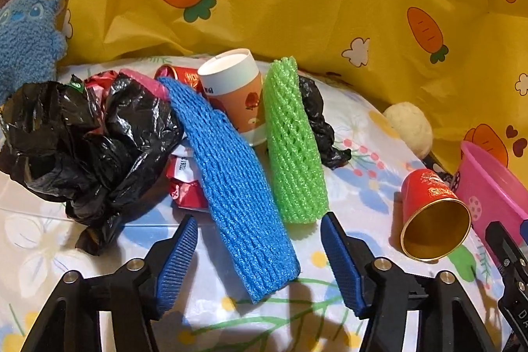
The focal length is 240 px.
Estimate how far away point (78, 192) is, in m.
0.099
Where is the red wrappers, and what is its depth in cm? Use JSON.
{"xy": [184, 184], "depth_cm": 14.7}
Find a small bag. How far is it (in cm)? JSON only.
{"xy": [321, 125], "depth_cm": 24.5}
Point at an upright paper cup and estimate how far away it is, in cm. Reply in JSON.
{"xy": [239, 90], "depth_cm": 20.1}
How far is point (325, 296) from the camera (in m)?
0.142
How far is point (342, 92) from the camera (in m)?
0.418
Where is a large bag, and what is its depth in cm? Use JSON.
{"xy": [79, 145], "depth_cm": 9.3}
